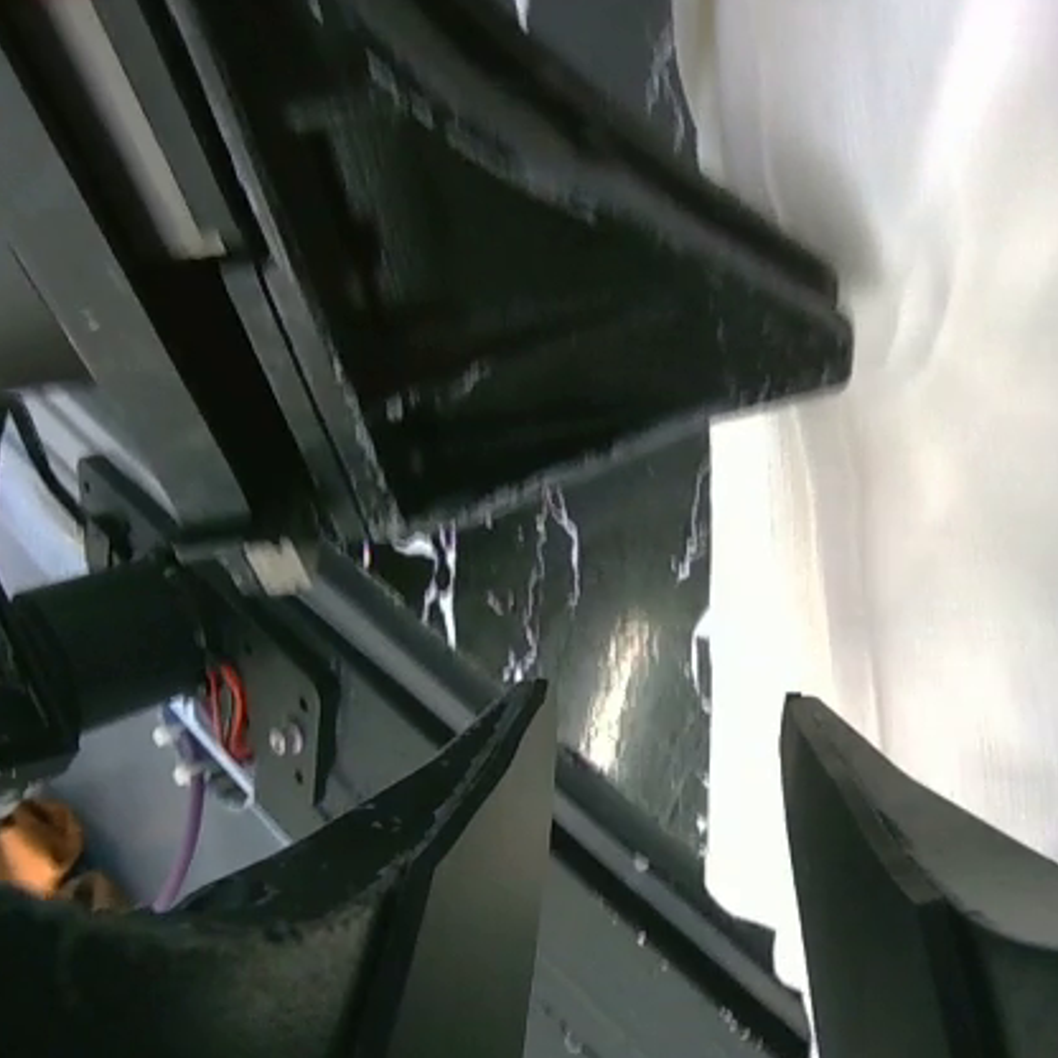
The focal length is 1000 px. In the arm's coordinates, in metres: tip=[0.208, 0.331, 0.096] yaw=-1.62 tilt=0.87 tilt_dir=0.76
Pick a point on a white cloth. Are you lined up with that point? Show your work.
White cloth: pixel (939, 550)
Spot straight below the gripper: (899, 594)
Gap right in the image: about 0.009 m
Gap up in the image: about 0.012 m
Image right, in the arm's axes = (cos(yaw), sin(yaw)) = (cos(-1.62), sin(-1.62)) = (-0.049, -0.999)
Image up, in the arm's axes = (-sin(yaw), cos(yaw)) = (0.999, -0.049)
Move = gap right * image right + gap up * image up = 0.009 * (-0.049, -0.999) + 0.012 * (0.999, -0.049) = (0.012, -0.010) m
Target = tip + move = (0.208, 0.331) + (0.012, -0.010) = (0.220, 0.321) m
Distance to move = sqrt(0.012^2 + (-0.010)^2) = 0.016 m
Lined up (within 0.02 m)? 0.016 < 0.02, so yes
